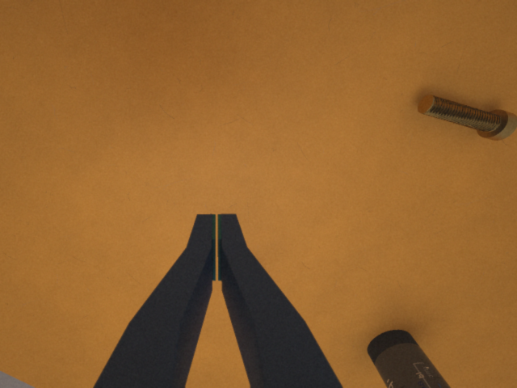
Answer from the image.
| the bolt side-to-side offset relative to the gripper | 15.9 centimetres to the right |
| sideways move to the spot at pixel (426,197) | 16.2 centimetres to the right |
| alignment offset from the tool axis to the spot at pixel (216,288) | 0.0 centimetres to the right, then 11.4 centimetres down |
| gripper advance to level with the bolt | 8.4 centimetres |
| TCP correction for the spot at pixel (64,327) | 13.7 centimetres to the left, then 15.2 centimetres down |
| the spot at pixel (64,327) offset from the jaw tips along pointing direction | 9.5 centimetres |
